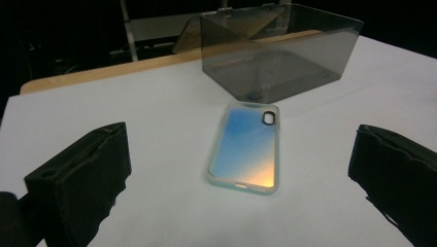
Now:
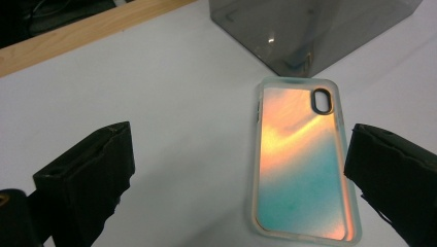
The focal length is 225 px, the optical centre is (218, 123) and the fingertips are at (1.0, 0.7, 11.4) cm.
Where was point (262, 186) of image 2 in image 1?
[217, 155]
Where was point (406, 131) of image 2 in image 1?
[325, 138]
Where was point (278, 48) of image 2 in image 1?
[245, 88]
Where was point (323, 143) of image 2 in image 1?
[264, 139]
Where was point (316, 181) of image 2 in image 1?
[255, 157]
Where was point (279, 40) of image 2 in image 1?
[247, 84]
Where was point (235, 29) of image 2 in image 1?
[218, 77]
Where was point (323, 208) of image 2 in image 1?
[256, 170]
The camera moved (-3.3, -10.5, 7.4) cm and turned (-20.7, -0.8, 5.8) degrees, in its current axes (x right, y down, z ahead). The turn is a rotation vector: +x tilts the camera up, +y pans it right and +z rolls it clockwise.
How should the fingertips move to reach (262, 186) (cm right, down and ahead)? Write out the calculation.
Match in image 1: (217, 155)
Lens distortion: small
Without the rotation = (217, 155) rotated by (20.7, 0.8, -5.8) degrees = (219, 73)
Parallax in y = 73 - 186 = -113 px
Pixels from centre = 73 - 123 = -50 px
Depth = (focal length × move down - pixels from centre × move ahead) / parallax = (225 × (-10.5) - (-50) × 7.4) / (-113) = (-2362.5 - (-370)) / (-113) = -1992.5 / (-113) = 17.6 cm
Right of the camera = (x - centre x) × depth / focal length = (262 - 218) × 17.6 / 225 = 3.4 cm
Down from the camera = (y - centre y) × depth / focal length = (186 - 123) × 17.6 / 225 = 4.9 cm
Offset = (right, down, depth) - fingertips = (3.4, 4.9, 17.6) - (1.0, 0.7, 11.4) = (2.4, 4.2, 6.2) cm
Would the fingertips close on that exact spot? no
